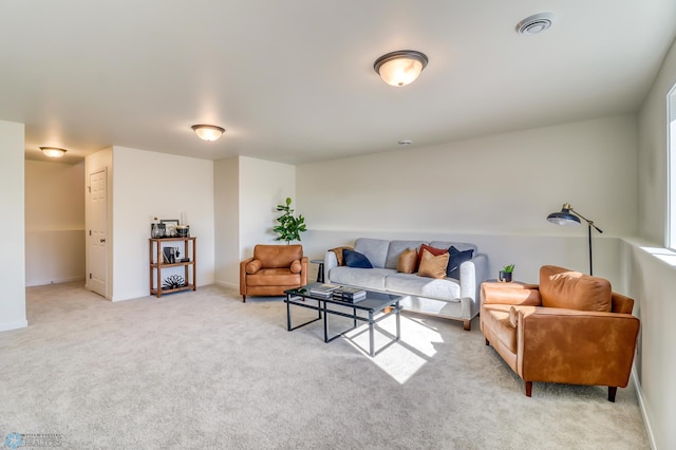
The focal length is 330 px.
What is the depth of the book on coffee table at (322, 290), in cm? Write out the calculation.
Edges: (310, 287), (340, 287)
Real size ≈ 32.6 cm
Apparent size = 340 − 310 = 30 px
Depth = focal length × real size / apparent size = 330 × 32.6 / 30 = 358.6 cm
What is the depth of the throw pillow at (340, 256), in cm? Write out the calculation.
Edges: (329, 250), (352, 250)
Real size ≈ 36.8 cm
Apparent size = 352 − 329 = 23 px
Depth = focal length × real size / apparent size = 330 × 36.8 / 23 = 528.0 cm
